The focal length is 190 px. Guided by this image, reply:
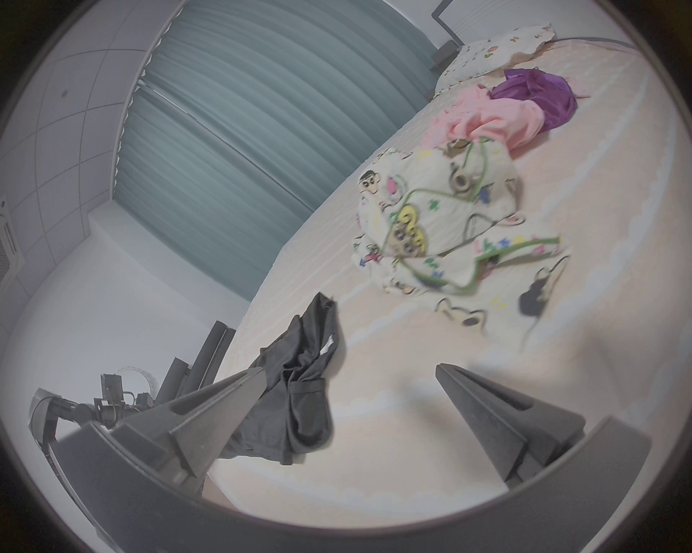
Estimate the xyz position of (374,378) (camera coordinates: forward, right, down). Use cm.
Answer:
(15.4, 2.6, 8.9)

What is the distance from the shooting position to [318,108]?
3.611 ft

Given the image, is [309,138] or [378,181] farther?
[309,138]

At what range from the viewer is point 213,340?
1860 mm

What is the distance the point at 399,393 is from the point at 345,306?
0.489ft

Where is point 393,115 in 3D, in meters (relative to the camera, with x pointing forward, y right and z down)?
(1.127, 0.365, -1.228)

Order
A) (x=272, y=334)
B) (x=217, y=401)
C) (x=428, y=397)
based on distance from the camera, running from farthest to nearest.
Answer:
(x=272, y=334) → (x=428, y=397) → (x=217, y=401)

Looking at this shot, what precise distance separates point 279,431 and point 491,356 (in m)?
0.219

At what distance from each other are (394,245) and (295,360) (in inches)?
7.63

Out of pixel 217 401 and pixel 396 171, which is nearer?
pixel 217 401

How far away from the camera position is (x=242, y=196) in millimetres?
1557

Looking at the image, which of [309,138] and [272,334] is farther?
[309,138]

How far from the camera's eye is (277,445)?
155mm

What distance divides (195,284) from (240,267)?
66.5 cm

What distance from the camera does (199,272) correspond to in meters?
2.100

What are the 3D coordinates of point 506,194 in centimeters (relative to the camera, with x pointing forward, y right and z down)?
(11.7, 13.3, -6.8)

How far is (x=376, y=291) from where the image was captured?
228 millimetres

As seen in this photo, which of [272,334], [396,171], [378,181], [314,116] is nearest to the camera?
[396,171]

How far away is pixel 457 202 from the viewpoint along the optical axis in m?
0.111

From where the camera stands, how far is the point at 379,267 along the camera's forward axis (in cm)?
20.1

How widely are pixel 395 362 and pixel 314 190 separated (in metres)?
1.643

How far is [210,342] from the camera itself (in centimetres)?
181.6

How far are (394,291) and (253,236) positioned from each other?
2.002 m
